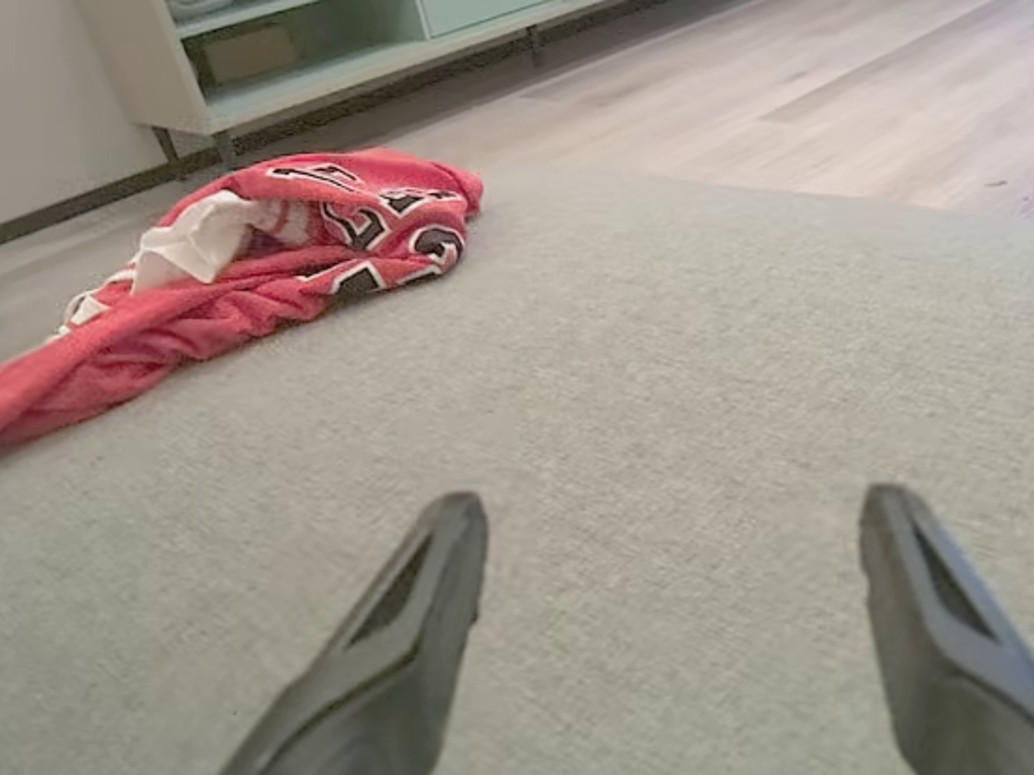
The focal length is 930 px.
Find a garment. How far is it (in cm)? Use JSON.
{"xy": [244, 269], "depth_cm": 39.6}
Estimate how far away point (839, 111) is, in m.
1.79
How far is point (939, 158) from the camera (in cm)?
151.3
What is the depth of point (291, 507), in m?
0.29
